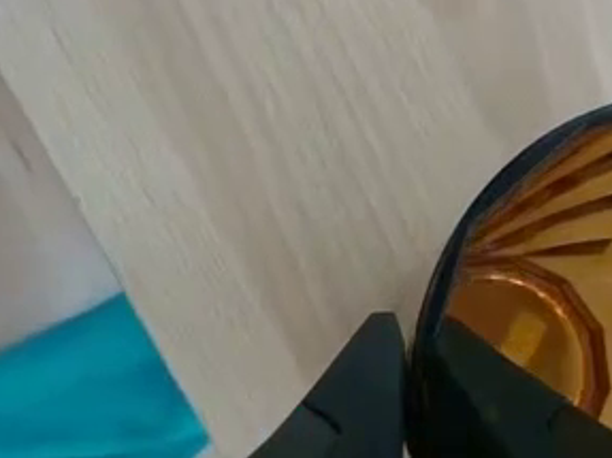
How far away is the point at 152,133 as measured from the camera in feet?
0.637

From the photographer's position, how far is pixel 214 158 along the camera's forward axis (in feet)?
0.639

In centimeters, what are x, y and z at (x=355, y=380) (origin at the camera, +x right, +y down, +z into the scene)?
(0.6, 1.7, 8.0)

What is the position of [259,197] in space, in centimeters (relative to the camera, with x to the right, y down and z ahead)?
(-1.3, -0.9, 19.6)

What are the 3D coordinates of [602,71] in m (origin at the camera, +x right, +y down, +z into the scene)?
(0.087, -0.046, 0.197)

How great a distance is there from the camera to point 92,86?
0.635 ft

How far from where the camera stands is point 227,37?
194 mm

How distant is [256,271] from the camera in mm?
196

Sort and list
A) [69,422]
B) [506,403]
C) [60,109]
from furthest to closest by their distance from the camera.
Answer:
[69,422] > [60,109] > [506,403]

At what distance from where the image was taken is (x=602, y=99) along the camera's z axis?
19.7cm

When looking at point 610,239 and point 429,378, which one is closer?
point 429,378

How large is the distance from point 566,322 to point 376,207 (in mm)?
70

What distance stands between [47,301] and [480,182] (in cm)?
22.5

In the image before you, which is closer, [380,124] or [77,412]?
[380,124]

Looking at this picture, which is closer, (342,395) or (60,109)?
(342,395)

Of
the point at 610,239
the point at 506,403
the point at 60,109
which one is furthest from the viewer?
the point at 60,109

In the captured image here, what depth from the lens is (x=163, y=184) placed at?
194 mm

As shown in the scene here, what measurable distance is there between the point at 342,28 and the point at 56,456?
0.778ft

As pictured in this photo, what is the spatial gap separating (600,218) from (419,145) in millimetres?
66

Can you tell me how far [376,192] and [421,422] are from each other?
109 millimetres

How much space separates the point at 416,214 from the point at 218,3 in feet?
0.264

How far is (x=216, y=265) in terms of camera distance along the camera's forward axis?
195 mm

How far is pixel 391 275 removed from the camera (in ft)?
0.645
